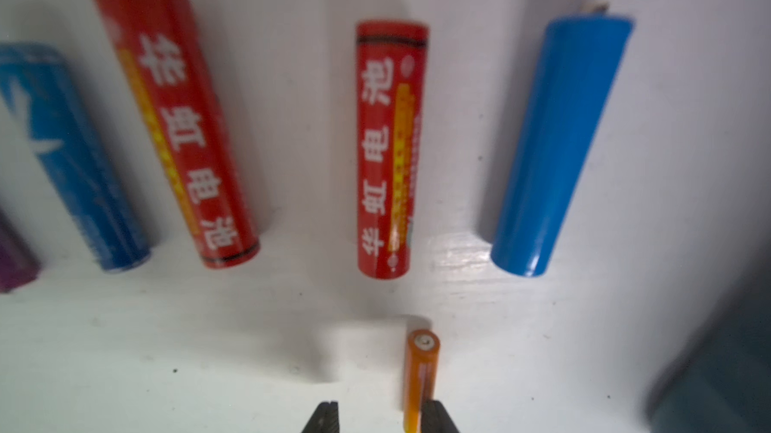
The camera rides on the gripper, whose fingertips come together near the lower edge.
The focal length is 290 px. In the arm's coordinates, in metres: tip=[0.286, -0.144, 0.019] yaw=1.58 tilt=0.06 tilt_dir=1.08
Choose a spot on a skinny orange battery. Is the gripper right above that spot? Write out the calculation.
Skinny orange battery: pixel (420, 376)
Where the gripper would land: (382, 383)
Error right in the picture ≈ 0.011 m
Error up in the picture ≈ 0.013 m
Picture right, in the arm's axes = (cos(yaw), sin(yaw)) = (cos(1.58), sin(1.58)) = (-0.009, 1.000)
Picture up, in the arm's axes = (-sin(yaw), cos(yaw)) = (-1.000, -0.009)
Move = error right * picture right + error up * picture up = 0.011 * (-0.009, 1.000) + 0.013 * (-1.000, -0.009) = (-0.013, 0.011) m
Goal = tip + move = (0.286, -0.144) + (-0.013, 0.011) = (0.273, -0.133) m
Length of the move = sqrt((-0.013)^2 + 0.011^2) = 0.017 m
Lined up (within 0.02 m)? 0.017 < 0.02, so yes
